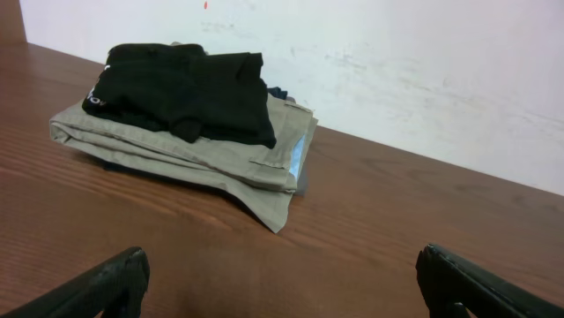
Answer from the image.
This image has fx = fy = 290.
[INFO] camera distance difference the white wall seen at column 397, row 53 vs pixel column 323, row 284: 234mm.
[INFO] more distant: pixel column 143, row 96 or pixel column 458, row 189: Pixel column 458, row 189.
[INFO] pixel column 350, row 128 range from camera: 604mm.
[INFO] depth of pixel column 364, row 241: 354mm.
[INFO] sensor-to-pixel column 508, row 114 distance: 568mm.
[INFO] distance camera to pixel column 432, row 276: 87mm.
